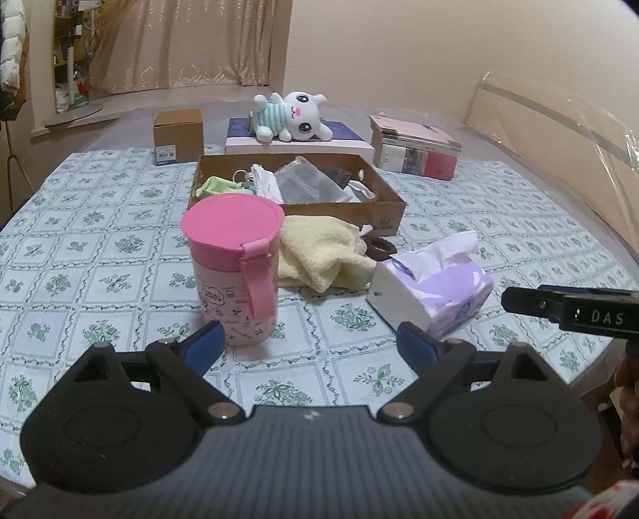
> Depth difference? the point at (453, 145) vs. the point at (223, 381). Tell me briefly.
I'd say 17.3 in.
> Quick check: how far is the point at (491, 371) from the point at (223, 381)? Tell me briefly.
Looks like 9.8 in.
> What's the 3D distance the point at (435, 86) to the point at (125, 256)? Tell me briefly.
About 70.8 in, straight-line.
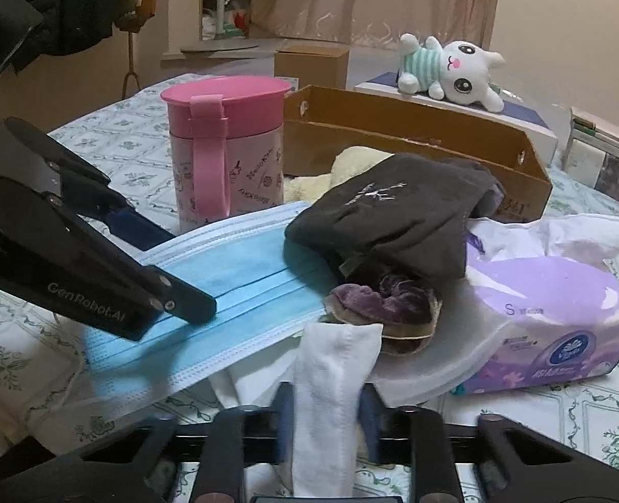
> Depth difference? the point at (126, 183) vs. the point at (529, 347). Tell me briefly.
I'd say 9.0 in.
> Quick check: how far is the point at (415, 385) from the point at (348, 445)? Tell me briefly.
Looks like 2.1 in.
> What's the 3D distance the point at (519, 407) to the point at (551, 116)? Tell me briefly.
About 43.6 in, straight-line.
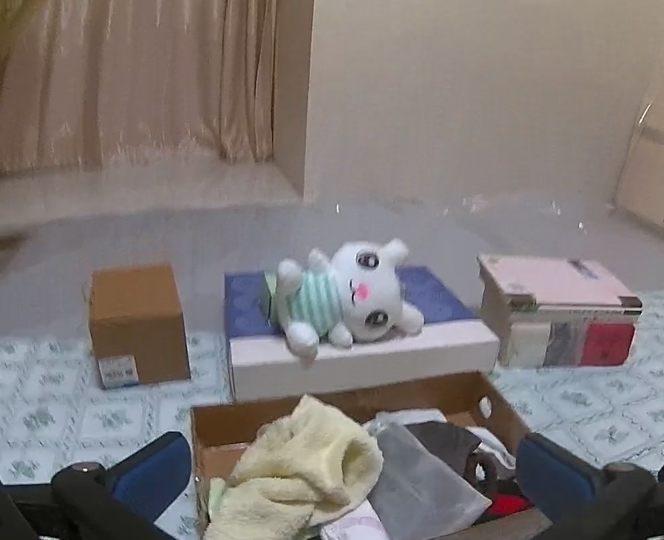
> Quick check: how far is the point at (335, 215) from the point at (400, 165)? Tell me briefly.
Looks like 12.5 in.
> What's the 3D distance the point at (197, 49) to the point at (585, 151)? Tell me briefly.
About 60.9 in, straight-line.
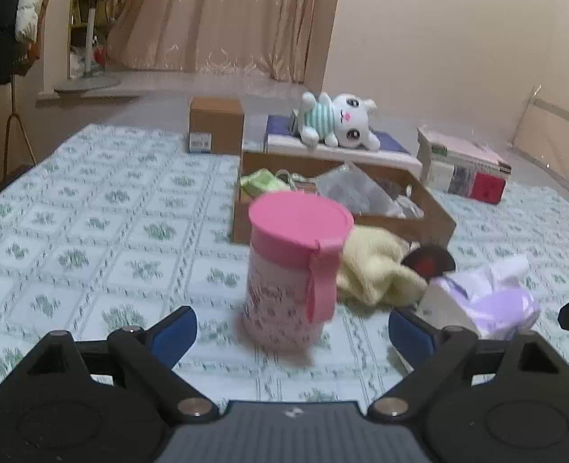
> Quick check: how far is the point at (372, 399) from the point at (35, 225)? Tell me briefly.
Looks like 19.8 in.
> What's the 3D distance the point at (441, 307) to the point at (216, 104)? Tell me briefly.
About 25.4 in, straight-line.
